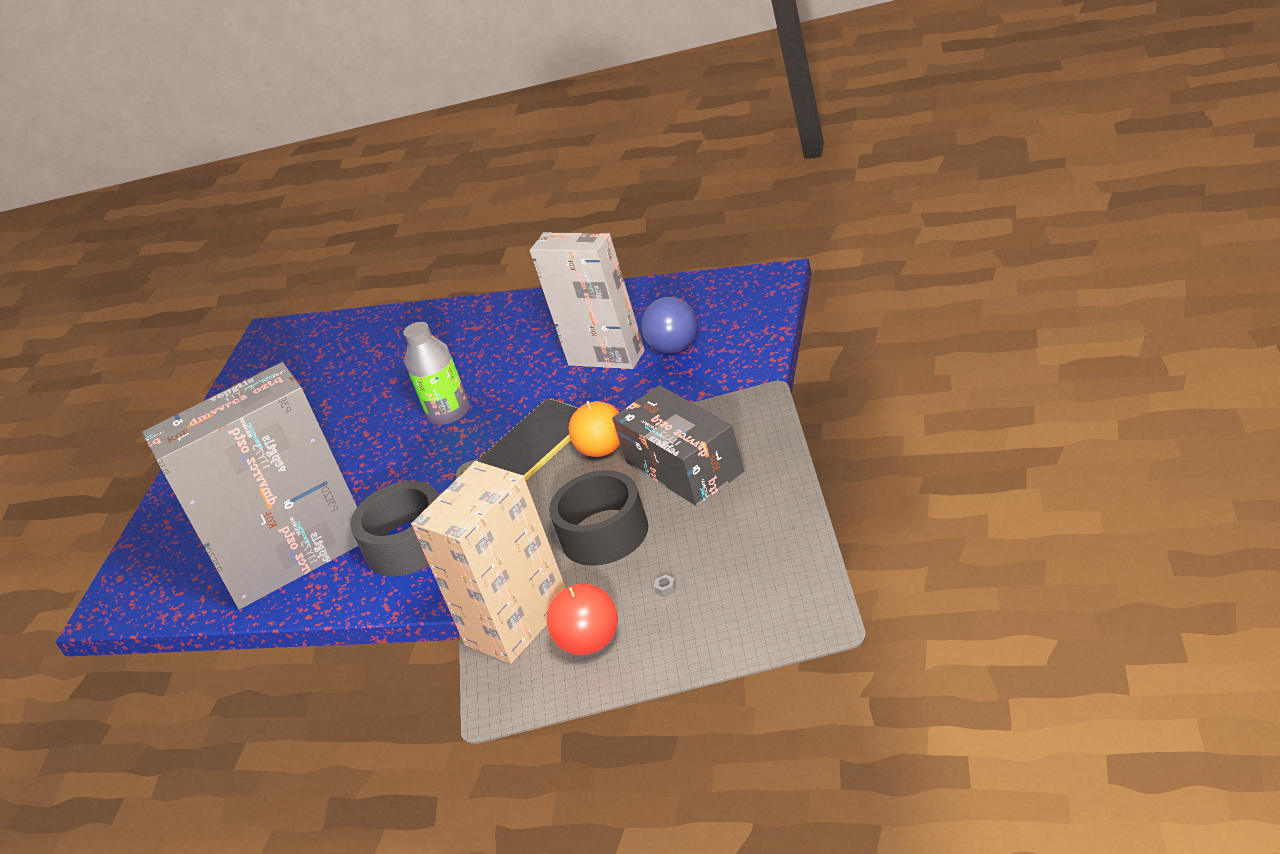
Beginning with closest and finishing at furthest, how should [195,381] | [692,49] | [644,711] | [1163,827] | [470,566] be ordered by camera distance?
1. [470,566]
2. [1163,827]
3. [644,711]
4. [195,381]
5. [692,49]

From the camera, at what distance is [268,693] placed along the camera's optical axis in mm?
2558

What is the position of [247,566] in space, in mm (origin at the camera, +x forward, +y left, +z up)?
(1736, 421, -150)

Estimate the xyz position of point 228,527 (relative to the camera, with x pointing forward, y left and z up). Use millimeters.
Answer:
(1703, 433, -106)

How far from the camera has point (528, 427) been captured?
187.1cm

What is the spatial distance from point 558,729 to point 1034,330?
43.51 inches

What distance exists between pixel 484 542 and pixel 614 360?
47.4 cm

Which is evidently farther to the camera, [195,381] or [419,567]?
[195,381]

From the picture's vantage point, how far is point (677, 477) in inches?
66.81

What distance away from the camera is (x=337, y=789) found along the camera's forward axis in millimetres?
2359

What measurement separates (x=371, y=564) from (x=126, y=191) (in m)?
2.782

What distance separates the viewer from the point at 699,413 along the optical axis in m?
1.715

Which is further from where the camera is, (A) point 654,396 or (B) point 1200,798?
(B) point 1200,798

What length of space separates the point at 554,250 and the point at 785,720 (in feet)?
2.585

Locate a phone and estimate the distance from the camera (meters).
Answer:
(532, 440), 1.849 meters

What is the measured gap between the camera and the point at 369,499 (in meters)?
1.774

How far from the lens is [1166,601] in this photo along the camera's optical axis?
2.252m

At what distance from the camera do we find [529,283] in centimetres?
334.5
